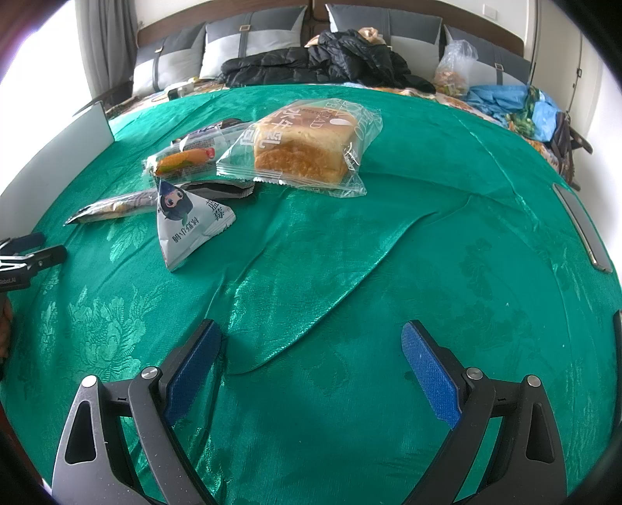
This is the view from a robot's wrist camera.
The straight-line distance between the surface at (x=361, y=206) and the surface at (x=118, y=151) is 40.3 centimeters.
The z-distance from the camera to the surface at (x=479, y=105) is 65.9 centimeters.
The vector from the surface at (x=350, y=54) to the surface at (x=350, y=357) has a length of 88.9 centimeters.
